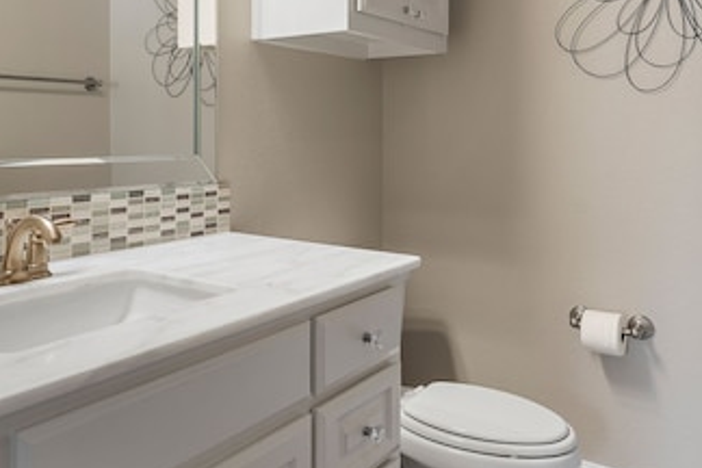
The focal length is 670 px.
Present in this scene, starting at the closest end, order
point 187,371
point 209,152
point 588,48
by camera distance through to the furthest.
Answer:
1. point 187,371
2. point 209,152
3. point 588,48

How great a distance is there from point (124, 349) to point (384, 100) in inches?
69.9

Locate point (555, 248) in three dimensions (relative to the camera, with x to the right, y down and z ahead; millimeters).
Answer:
(617, 31, 2173)

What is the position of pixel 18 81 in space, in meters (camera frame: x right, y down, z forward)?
(-0.66, -0.30, 1.25)

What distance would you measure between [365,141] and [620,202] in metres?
0.81

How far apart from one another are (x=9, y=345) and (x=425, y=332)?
64.1 inches

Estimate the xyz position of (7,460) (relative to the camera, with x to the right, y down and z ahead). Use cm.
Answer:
(-35, 23, 70)

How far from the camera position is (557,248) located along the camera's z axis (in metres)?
2.17

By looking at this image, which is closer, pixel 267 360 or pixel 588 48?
pixel 267 360

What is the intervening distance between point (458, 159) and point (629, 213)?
0.54 metres

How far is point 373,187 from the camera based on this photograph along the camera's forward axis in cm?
242

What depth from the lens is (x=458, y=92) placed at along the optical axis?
2263 millimetres

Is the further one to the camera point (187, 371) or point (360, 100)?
point (360, 100)

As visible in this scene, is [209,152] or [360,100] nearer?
[209,152]

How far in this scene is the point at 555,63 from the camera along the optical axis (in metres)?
2.10

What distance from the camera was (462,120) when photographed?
89.2 inches

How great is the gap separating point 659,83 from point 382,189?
0.94m

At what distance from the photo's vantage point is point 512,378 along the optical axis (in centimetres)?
231

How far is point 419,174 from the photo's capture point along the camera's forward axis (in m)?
2.38

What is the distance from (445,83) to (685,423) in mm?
1203

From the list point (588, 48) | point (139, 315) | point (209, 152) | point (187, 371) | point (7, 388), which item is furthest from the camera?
point (588, 48)

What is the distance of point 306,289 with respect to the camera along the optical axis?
1129mm

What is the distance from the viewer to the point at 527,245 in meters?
2.22
